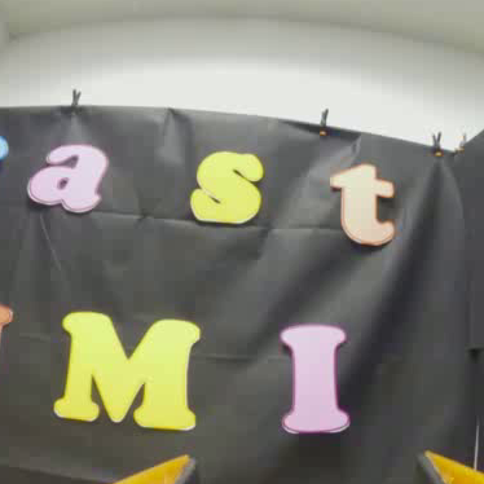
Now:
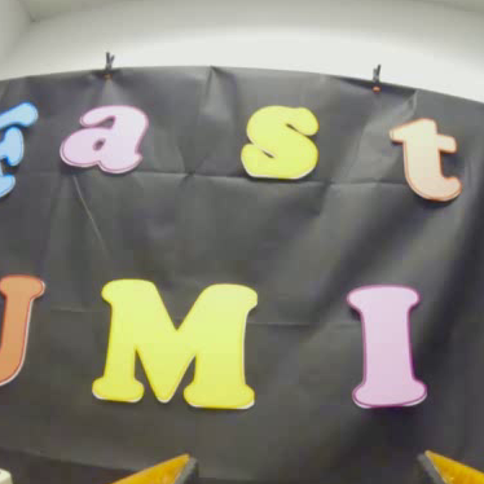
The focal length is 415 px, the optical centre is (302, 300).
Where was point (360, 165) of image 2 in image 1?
[300, 210]
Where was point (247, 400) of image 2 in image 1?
[189, 423]
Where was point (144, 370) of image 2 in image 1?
[99, 393]
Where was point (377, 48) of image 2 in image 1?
[332, 85]
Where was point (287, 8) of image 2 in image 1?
[255, 39]
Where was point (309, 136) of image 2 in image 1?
[254, 182]
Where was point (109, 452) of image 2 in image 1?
[69, 464]
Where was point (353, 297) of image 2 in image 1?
[286, 334]
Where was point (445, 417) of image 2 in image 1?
[369, 442]
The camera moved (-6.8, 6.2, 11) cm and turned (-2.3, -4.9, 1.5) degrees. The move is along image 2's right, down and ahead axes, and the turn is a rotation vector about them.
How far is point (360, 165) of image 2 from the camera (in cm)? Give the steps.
Match in image 1: (300, 210)
Lens distortion: too large to triangulate
Estimated depth ≈ 103.0 cm
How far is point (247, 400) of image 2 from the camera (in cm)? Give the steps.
Match in image 1: (189, 423)
Lens distortion: too large to triangulate
Estimated depth ≈ 86.9 cm
